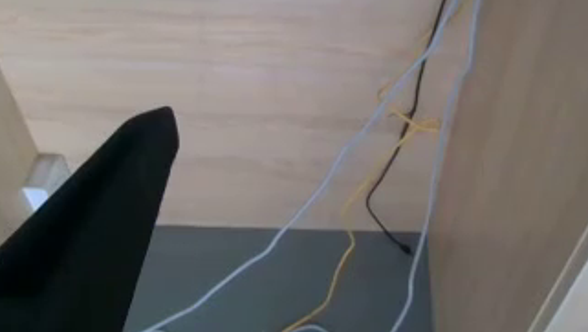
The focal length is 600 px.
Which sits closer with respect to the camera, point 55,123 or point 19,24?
point 19,24

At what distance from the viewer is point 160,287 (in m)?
1.365

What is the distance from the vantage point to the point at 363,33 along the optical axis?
1016mm

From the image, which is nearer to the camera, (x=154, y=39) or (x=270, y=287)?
(x=154, y=39)

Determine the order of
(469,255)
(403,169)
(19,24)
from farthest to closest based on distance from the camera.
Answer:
1. (403,169)
2. (19,24)
3. (469,255)

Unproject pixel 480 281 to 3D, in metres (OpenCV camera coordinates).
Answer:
(0.274, 0.169, 0.876)

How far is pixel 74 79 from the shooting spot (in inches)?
45.69

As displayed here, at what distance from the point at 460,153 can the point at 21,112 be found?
0.817 meters

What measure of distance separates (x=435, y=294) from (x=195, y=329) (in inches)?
19.43

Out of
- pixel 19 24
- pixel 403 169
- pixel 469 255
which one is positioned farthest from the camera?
pixel 403 169

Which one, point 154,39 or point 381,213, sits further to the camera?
point 381,213

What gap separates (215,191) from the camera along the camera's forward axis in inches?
53.53

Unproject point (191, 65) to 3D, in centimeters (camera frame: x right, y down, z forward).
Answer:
(-17.2, -17.4, 110.8)

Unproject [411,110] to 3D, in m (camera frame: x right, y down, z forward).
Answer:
(0.220, -0.099, 1.119)

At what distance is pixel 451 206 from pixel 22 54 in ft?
2.610

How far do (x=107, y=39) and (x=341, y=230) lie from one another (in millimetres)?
644

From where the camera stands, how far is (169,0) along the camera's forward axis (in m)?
1.015

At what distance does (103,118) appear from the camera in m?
1.226

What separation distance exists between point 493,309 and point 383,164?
0.485 meters

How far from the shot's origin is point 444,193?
1175 millimetres

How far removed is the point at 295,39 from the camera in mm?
1040

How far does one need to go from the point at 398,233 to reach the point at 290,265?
25.2 cm

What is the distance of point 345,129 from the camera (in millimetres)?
1178
